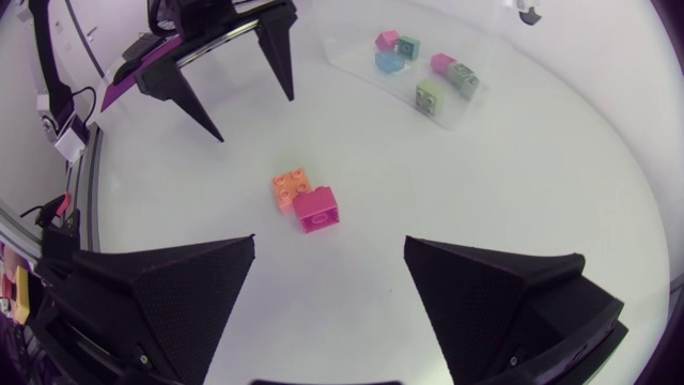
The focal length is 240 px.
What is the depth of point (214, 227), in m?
0.214
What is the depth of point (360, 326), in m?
0.158
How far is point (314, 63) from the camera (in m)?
0.361
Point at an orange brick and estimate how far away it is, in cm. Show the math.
Position in the image: (291, 183)
Endpoints: (275, 197), (309, 184)
Apparent size = sqrt((309 - 275)^2 + (197 - 184)^2) = 36 px
Actual size: about 3.1 cm
Depth = focal length * actual size / apparent size = 240 * 3.1 / 36 = 20.7 cm
